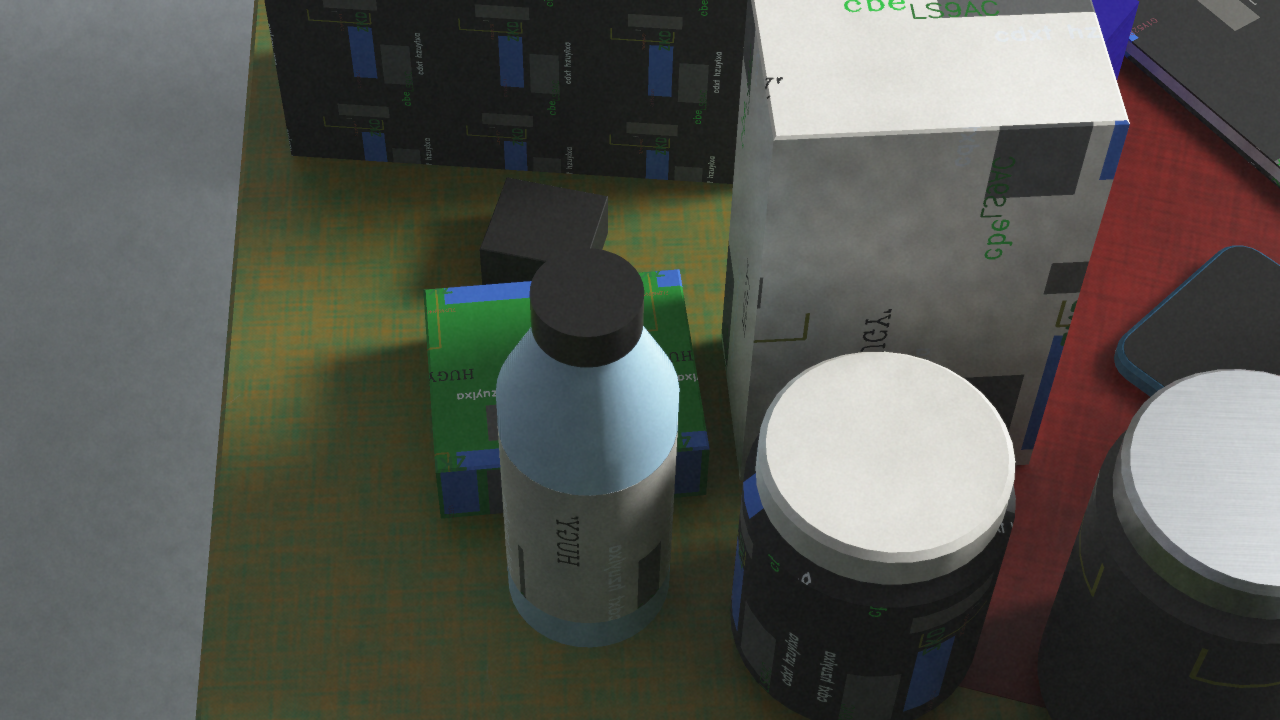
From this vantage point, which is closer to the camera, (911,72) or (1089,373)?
(911,72)

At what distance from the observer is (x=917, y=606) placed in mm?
549

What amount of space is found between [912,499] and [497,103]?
0.250 metres

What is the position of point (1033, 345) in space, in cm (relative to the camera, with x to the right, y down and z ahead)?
(12.0, -0.4, 61.8)

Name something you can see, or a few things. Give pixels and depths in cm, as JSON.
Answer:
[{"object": "bottle", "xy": [588, 454], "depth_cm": 54.7}, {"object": "jar", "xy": [870, 537], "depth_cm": 53.8}]

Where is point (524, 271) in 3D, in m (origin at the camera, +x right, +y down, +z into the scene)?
(-0.040, -0.031, 0.702)

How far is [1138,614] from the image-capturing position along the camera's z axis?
535 mm

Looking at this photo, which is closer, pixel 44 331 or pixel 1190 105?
pixel 1190 105

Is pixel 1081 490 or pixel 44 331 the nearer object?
pixel 1081 490

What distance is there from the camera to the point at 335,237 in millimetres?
727

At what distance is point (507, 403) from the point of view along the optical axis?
0.555 meters

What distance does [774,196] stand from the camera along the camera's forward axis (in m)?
0.554

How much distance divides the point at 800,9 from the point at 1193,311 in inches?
8.47

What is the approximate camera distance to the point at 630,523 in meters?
0.577

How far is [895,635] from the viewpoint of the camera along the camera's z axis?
0.560 metres

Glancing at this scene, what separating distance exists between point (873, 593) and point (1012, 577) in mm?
112

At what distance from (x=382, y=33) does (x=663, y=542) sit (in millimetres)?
213

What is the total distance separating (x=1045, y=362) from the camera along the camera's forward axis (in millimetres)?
625
